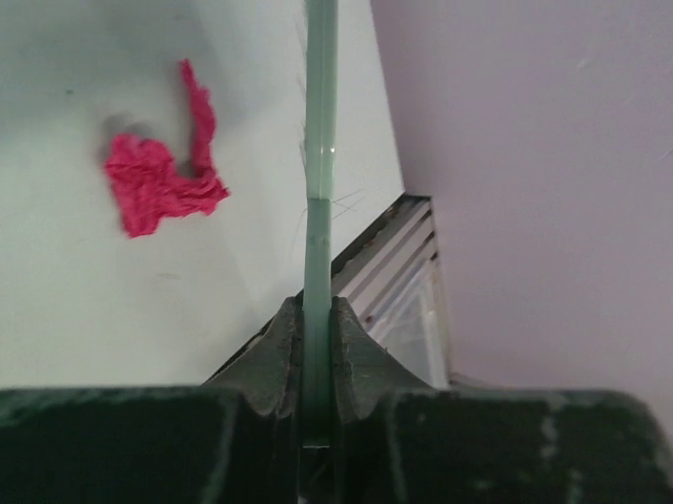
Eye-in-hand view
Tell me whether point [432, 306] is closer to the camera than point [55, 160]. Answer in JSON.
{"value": false}
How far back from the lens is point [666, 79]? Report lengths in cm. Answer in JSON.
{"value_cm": 35.7}
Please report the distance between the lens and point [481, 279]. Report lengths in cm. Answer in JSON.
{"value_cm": 55.8}
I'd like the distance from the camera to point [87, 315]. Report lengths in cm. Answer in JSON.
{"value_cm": 22.9}
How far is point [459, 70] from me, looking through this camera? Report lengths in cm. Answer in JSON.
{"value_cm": 43.8}
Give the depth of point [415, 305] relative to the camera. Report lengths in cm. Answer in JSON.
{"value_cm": 53.7}
